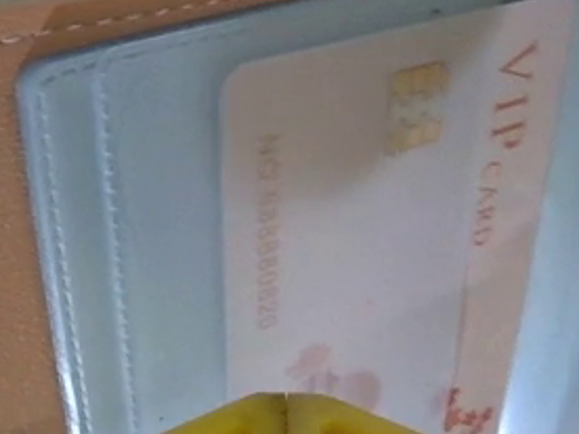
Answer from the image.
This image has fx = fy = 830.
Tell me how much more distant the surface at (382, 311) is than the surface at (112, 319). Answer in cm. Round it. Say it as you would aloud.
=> Two centimetres
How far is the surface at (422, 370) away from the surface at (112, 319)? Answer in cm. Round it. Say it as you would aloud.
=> Five centimetres
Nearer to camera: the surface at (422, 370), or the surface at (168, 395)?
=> The surface at (168, 395)
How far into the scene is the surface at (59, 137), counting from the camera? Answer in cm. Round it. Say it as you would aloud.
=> Eight centimetres
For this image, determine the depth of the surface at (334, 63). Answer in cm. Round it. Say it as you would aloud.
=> Nine centimetres
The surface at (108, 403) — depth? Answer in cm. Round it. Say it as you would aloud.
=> Ten centimetres
